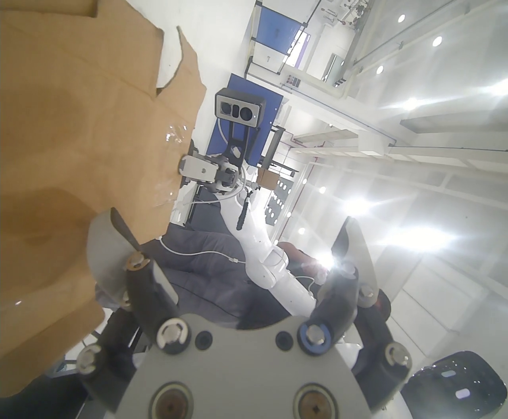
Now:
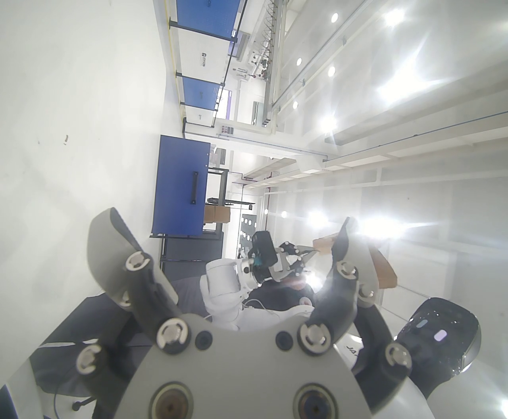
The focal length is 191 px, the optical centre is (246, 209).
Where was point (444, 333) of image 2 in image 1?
[467, 393]
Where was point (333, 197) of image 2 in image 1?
[383, 188]
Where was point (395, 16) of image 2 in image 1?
out of view
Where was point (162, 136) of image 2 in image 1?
[231, 75]
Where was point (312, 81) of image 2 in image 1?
[411, 46]
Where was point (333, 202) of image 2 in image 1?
[381, 194]
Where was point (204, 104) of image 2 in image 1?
[277, 45]
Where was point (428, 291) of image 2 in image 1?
[441, 316]
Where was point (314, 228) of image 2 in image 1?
[348, 214]
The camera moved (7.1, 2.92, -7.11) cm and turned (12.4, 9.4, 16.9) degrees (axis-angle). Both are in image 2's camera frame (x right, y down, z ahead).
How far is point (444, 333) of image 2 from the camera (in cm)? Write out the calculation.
In image 1: (467, 393)
Lens distortion: too large to triangulate
Estimated depth ≈ 43.2 cm
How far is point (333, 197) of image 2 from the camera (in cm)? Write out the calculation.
In image 1: (383, 188)
Lens distortion: small
Corrected for the turn = (383, 188) rotated by (-12.4, -9.4, -16.9) degrees = (334, 199)
Disparity in y = 199 − 197 = 2 px, too small to triangulate
Estimated depth ≈ 641.4 cm
